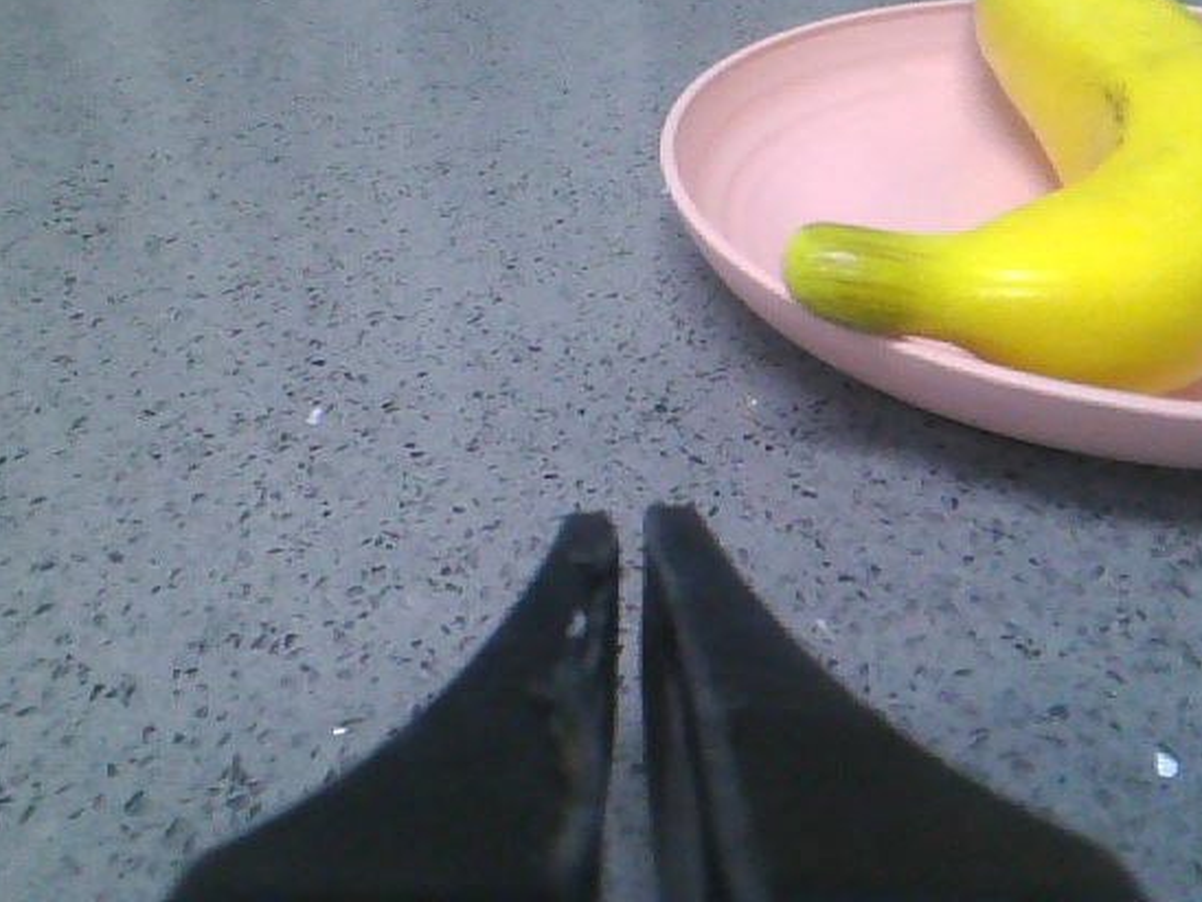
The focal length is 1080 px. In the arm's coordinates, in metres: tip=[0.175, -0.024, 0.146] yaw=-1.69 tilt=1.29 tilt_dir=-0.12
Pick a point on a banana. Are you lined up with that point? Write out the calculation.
Banana: pixel (1124, 282)
Going straight down, the gripper lands at: (613, 846)
Gap right in the picture ≈ 0.083 m
Gap up in the picture ≈ 0.074 m
Picture right, in the arm's axes = (cos(yaw), sin(yaw)) = (cos(-1.69), sin(-1.69)) = (-0.119, -0.993)
Picture up, in the arm's axes = (-sin(yaw), cos(yaw)) = (0.993, -0.119)
Move = gap right × picture right + gap up × picture up = 0.083 × (-0.119, -0.993) + 0.074 × (0.993, -0.119) = (0.064, -0.091) m
Target = tip + move = (0.175, -0.024) + (0.064, -0.091) = (0.239, -0.115) m
Distance to move = √(0.064² + (-0.091)²) = 0.111 m
Lined up (within 0.02 m)? 0.111 ≥ 0.02, so no
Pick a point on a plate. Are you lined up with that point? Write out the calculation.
Plate: pixel (871, 117)
Going straight down, the gripper lands at: (613, 846)
Gap right in the picture ≈ 0.073 m
Gap up in the picture ≈ 0.214 m
Picture right, in the arm's axes = (cos(yaw), sin(yaw)) = (cos(-1.69), sin(-1.69)) = (-0.119, -0.993)
Picture up, in the arm's axes = (-sin(yaw), cos(yaw)) = (0.993, -0.119)
Move = gap right × picture right + gap up × picture up = 0.073 × (-0.119, -0.993) + 0.214 × (0.993, -0.119) = (0.204, -0.098) m
Target = tip + move = (0.175, -0.024) + (0.204, -0.098) = (0.379, -0.122) m
Distance to move = √(0.204² + (-0.098)²) = 0.226 m
Lined up (within 0.02 m)? 0.226 ≥ 0.02, so no
